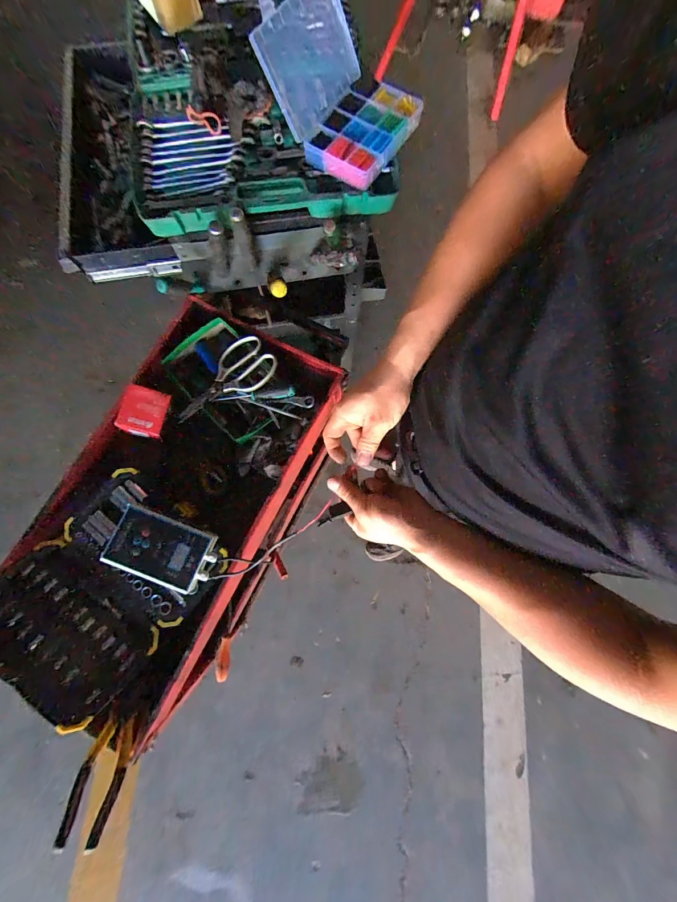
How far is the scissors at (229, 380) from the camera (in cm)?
61.2
